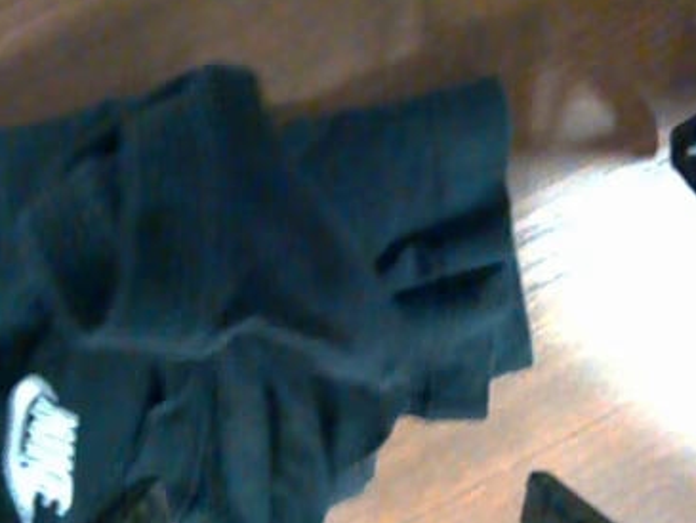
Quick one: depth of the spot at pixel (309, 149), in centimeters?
20.8 cm

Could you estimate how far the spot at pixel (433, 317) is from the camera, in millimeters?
222 mm

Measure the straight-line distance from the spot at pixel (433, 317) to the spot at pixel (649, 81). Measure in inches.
4.6 in

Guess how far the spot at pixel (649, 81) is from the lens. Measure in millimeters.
228 mm

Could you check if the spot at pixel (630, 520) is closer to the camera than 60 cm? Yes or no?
yes

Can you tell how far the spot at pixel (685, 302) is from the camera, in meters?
0.252 m

